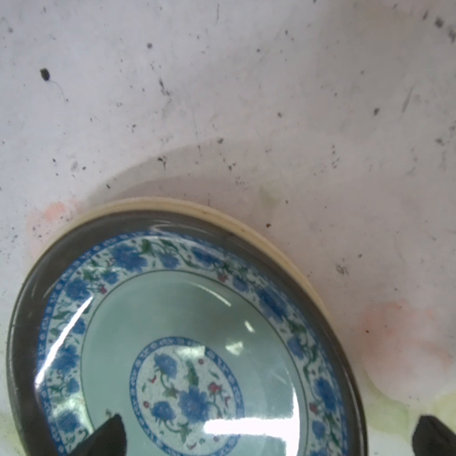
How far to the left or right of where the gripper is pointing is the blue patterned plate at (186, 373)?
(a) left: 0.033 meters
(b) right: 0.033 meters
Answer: (a) left: 0.033 meters
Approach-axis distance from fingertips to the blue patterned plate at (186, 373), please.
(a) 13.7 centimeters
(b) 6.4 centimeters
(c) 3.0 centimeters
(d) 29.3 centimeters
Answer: (c) 3.0 centimeters
